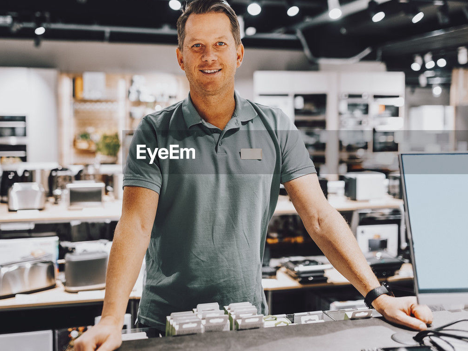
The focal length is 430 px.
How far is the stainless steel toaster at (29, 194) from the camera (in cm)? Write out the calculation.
Edges: (8, 197), (45, 197)
Real span ≈ 27.5 cm
Span in the image = 45 − 8 = 37 px
Distance from the camera = focal length × real span / span in the image = 430 × 27.5 / 37 = 319.6 cm
